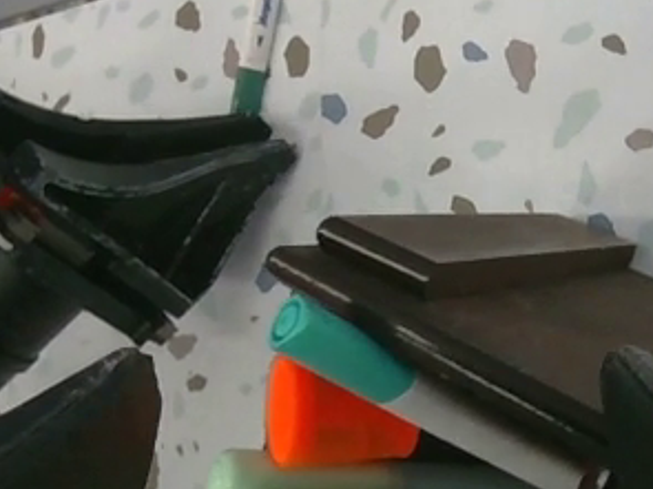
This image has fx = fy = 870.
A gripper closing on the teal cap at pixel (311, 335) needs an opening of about 12 mm.
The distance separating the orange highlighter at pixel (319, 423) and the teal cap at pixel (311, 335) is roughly 28 mm.
